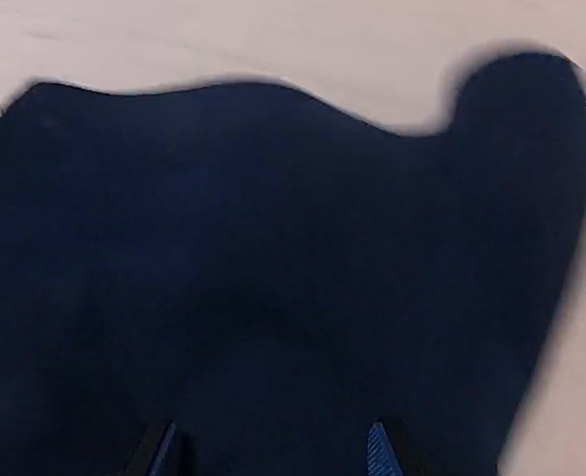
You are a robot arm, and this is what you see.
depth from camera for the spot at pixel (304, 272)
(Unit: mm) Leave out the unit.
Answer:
142
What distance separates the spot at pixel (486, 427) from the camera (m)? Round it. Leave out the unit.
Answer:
0.12
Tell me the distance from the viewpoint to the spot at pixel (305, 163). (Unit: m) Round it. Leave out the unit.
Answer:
0.16
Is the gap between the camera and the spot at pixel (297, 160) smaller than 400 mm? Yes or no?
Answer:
Yes.
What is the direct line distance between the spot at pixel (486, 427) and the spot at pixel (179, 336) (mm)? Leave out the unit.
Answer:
88
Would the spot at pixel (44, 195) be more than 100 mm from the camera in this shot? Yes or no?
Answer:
Yes.
